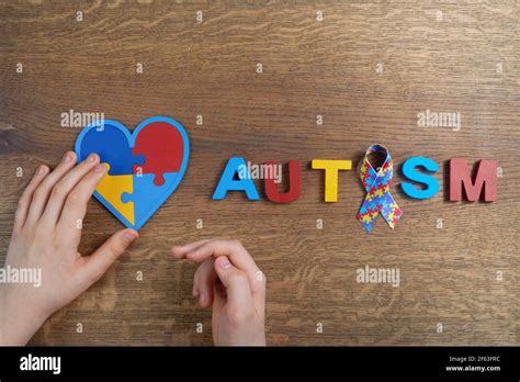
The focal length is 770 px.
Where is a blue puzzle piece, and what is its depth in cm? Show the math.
Position in the image: (109, 147)
Endpoints: (82, 131), (142, 165)
Size in the image = √((142 − 82)² + (165 − 131)²) = 69 px
Physical size ≈ 7.0 cm
Depth = focal length × physical size ÷ size in the image = 770 × 7.0 ÷ 69 = 78.1 cm
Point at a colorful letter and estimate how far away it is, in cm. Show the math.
Position in the image: (468, 184)
Endpoints: (450, 179), (496, 181)
Size in the image = √((496 − 450)² + (181 − 179)²) = 46 px
Physical size ≈ 4.8 cm
Depth = focal length × physical size ÷ size in the image = 770 × 4.8 ÷ 46 = 80.3 cm
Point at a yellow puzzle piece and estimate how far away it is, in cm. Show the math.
Position in the image: (116, 191)
Endpoints: (104, 164), (133, 224)
Size in the image = √((133 − 104)² + (224 − 164)²) = 67 px
Physical size ≈ 6.8 cm
Depth = focal length × physical size ÷ size in the image = 770 × 6.8 ÷ 67 = 78.1 cm
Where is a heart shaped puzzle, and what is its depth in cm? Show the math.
Position in the image: (136, 165)
Endpoints: (127, 226), (146, 119)
Size in the image = √((146 − 127)² + (226 − 119)²) = 109 px
Physical size ≈ 11.2 cm
Depth = focal length × physical size ÷ size in the image = 770 × 11.2 ÷ 109 = 79.1 cm
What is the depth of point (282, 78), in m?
0.807
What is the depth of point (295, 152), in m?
0.808
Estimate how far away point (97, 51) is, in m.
0.799
